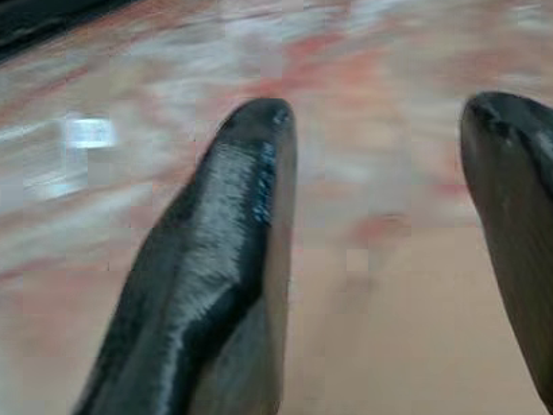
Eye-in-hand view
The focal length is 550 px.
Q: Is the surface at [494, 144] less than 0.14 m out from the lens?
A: Yes
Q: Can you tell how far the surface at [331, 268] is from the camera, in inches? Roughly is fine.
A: Approx. 9 in
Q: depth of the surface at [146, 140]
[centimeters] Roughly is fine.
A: Approx. 38 cm
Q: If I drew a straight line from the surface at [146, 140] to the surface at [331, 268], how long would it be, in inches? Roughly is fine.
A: Approx. 8 in
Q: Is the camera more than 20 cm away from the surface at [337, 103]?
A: Yes
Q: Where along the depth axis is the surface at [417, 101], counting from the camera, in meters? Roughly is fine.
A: Approx. 0.34 m
